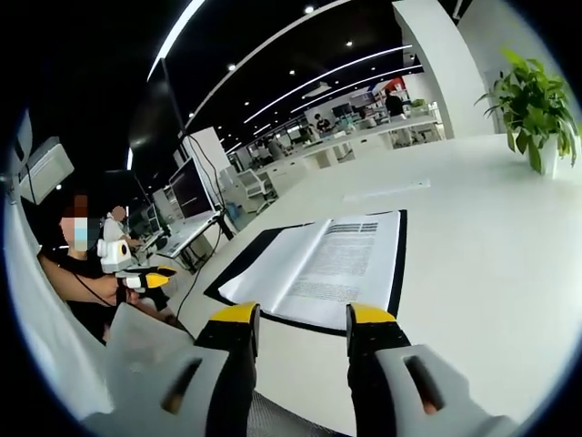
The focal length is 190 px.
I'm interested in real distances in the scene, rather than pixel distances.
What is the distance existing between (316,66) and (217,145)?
3261 mm

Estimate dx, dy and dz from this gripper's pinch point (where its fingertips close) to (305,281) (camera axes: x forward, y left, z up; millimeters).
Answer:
(209, -6, -45)

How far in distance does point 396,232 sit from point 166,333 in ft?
1.706

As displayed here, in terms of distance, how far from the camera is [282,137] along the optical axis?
533.3 centimetres

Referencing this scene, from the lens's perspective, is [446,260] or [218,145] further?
[218,145]

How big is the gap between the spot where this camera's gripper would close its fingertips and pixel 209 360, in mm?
84

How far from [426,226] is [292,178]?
2782 millimetres

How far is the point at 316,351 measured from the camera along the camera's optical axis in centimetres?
21.3

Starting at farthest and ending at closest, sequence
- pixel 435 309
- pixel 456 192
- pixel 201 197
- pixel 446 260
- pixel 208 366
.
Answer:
1. pixel 201 197
2. pixel 456 192
3. pixel 446 260
4. pixel 435 309
5. pixel 208 366

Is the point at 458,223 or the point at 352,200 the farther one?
the point at 352,200

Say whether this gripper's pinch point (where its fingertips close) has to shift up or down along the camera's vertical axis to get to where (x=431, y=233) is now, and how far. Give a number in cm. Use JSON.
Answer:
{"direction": "up", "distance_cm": 4.1}

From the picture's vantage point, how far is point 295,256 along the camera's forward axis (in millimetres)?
434

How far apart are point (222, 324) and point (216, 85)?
157.30 inches

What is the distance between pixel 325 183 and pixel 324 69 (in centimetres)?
479.3

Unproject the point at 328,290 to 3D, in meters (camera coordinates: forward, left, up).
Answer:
(0.291, -0.047, -0.109)

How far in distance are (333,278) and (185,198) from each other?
30.87 inches

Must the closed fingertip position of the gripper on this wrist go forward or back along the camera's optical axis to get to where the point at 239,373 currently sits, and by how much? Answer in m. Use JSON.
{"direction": "back", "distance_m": 0.072}

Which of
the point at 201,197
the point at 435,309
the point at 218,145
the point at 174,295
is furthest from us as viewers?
the point at 218,145

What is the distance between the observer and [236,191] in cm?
386.8

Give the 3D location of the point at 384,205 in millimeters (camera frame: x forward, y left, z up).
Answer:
(477, -226, 46)

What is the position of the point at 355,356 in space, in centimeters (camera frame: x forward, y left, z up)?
(7.0, -2.6, -6.2)

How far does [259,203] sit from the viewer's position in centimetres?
371.2

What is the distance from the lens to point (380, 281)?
25.9 centimetres

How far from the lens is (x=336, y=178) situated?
0.886m

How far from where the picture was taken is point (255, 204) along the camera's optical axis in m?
3.739

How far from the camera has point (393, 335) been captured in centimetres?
7.0
